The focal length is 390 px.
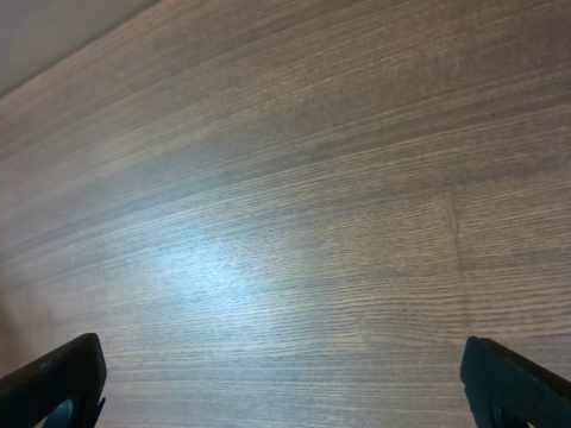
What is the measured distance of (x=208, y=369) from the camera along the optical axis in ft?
1.118

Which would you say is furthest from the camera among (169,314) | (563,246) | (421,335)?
(169,314)

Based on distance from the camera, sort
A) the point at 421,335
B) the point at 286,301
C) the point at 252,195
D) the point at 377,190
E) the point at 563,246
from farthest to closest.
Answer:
the point at 252,195, the point at 286,301, the point at 377,190, the point at 421,335, the point at 563,246

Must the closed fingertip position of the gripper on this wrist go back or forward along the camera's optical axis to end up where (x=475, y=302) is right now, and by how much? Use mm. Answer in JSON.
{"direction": "forward", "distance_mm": 158}

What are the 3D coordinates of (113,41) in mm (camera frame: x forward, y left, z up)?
(455, 203, 205)

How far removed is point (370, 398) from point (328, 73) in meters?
0.257

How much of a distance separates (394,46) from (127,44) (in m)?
0.310

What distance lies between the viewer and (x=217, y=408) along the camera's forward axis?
1.090ft

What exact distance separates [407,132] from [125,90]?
1.046ft

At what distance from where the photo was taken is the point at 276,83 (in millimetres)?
344

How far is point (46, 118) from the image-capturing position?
499 mm

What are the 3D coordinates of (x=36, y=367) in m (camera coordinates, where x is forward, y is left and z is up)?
(0.073, 0.047, -0.029)

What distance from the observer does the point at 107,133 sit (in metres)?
0.440

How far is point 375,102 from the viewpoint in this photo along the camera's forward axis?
0.988 feet

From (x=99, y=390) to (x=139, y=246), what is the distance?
0.321 meters

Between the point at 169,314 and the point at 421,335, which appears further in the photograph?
the point at 169,314

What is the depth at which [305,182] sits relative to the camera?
0.320 meters

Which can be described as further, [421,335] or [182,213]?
[182,213]

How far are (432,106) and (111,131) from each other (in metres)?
0.343

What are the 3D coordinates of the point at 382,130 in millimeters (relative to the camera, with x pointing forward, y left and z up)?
(295, -75, 65)

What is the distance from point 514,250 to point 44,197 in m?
0.507

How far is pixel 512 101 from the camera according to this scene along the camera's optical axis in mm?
257

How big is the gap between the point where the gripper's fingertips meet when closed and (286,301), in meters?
0.223

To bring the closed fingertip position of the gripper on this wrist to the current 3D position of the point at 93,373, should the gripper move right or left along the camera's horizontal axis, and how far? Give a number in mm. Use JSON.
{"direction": "left", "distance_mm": 46}

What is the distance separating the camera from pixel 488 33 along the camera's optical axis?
0.269m

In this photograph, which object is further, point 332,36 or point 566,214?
point 332,36

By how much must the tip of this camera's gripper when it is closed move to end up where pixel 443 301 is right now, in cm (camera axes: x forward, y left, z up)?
(16.7, -10.7, -2.5)
